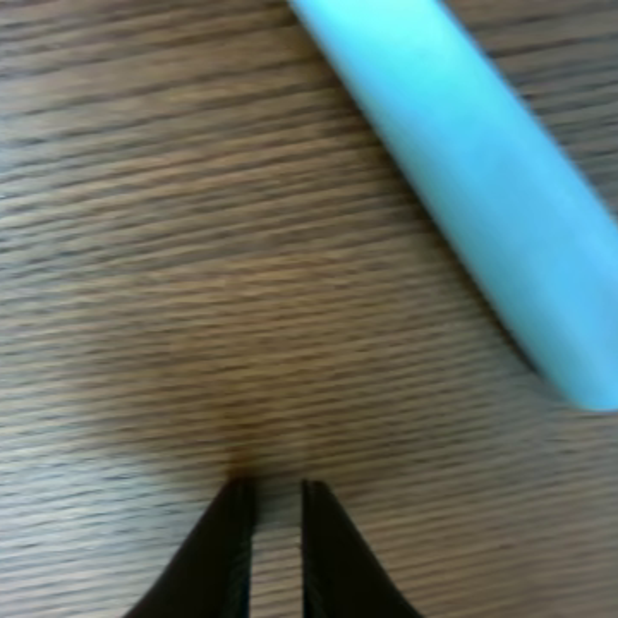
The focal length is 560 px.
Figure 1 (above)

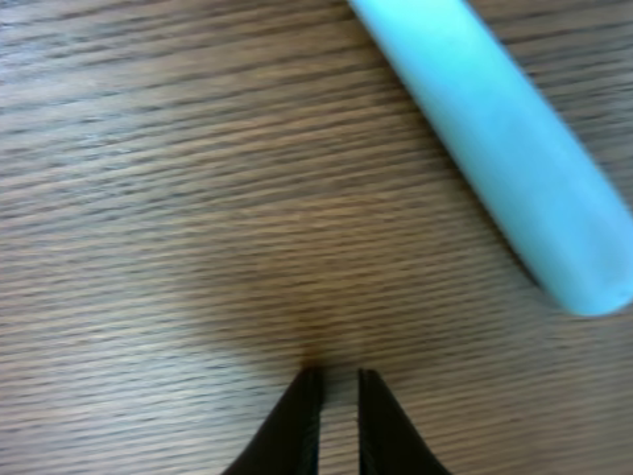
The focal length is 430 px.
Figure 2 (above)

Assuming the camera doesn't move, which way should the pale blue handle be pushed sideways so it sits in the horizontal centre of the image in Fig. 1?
left

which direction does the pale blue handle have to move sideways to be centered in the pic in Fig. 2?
left

